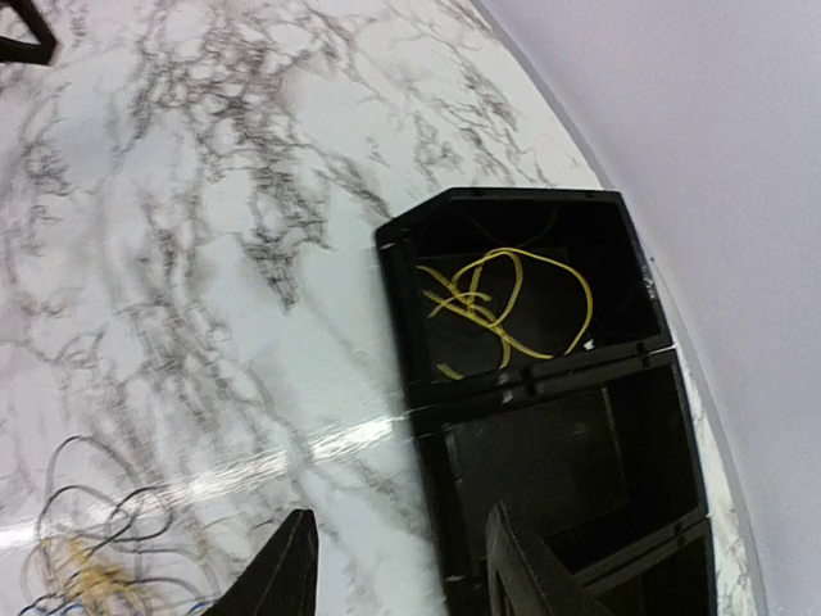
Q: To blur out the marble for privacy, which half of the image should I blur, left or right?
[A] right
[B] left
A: B
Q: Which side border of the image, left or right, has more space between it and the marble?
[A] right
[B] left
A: A
